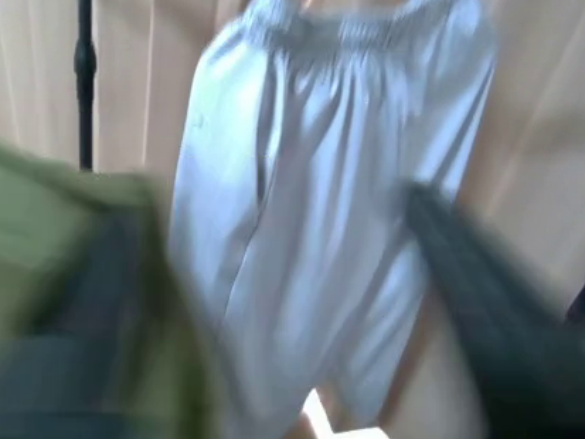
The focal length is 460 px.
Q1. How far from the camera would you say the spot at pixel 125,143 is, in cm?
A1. 103.2cm

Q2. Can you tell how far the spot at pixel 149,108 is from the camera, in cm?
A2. 92.3cm

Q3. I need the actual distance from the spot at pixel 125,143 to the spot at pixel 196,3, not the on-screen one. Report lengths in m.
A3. 0.397m

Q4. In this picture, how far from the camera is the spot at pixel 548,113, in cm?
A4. 69.8cm

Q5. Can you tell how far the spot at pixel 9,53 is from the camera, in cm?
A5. 97.4cm

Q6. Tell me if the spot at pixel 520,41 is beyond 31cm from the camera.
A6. yes

